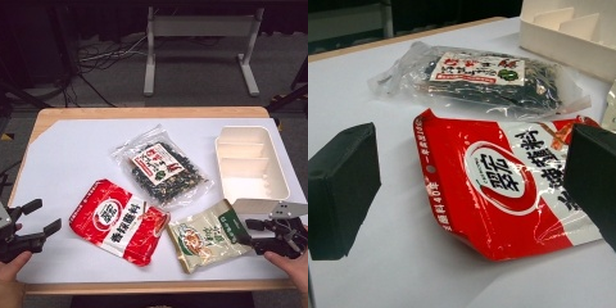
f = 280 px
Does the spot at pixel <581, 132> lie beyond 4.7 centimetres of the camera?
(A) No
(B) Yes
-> B
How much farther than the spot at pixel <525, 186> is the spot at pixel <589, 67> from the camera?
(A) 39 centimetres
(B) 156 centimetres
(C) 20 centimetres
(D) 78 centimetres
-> C
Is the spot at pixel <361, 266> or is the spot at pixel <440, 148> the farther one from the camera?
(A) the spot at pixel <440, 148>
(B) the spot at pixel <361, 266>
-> A
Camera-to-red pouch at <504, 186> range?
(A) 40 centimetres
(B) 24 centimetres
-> B
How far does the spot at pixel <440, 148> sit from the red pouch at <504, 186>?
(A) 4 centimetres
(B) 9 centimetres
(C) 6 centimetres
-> C
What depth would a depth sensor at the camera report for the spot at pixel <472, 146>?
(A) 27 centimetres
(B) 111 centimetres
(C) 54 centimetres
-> A
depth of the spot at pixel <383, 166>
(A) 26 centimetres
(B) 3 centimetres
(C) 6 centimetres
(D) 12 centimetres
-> A
